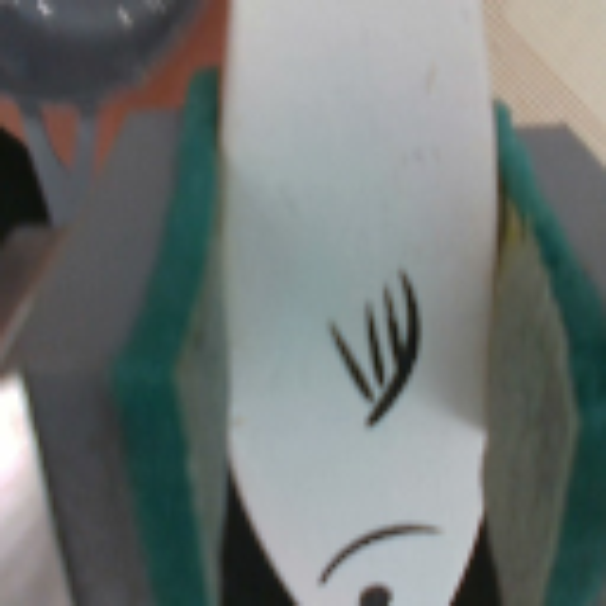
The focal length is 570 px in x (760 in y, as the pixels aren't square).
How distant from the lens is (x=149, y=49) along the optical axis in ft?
0.66

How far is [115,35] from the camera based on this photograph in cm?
20.6

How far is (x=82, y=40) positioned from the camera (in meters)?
0.21

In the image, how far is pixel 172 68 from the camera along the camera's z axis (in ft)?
0.67

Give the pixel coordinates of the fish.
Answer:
(357,215)

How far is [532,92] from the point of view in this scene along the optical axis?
23.3 cm

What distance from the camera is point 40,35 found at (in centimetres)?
20.3

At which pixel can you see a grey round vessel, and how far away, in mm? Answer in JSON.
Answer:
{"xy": [97, 49], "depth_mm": 206}

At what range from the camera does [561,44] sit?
0.748ft
